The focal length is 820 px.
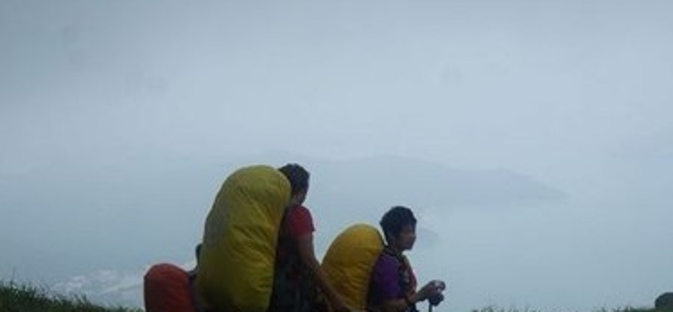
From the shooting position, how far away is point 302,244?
7.04 m

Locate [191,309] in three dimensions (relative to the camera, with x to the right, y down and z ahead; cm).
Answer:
(-188, 200, 1083)

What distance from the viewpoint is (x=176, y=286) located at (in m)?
11.0

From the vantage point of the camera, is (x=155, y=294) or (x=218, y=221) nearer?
(x=218, y=221)

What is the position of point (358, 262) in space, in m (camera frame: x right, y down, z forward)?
(0.21, 1.02, 7.83)

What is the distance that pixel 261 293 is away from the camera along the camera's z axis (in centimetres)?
670

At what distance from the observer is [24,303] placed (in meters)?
11.3

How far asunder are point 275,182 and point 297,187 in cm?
42

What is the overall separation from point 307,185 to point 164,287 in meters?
4.27

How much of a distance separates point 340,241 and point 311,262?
1.12 meters

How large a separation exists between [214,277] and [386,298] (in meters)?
1.77

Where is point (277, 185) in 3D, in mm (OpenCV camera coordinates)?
(-491, 250, 6899)

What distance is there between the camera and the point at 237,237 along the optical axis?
673cm

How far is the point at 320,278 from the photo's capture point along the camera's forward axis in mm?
6967

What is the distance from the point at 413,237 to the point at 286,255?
1638 mm

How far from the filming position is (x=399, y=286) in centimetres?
772

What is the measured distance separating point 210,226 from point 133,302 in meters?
8.42

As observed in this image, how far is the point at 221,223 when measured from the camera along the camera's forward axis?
6.80 meters

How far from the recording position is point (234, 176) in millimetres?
7020
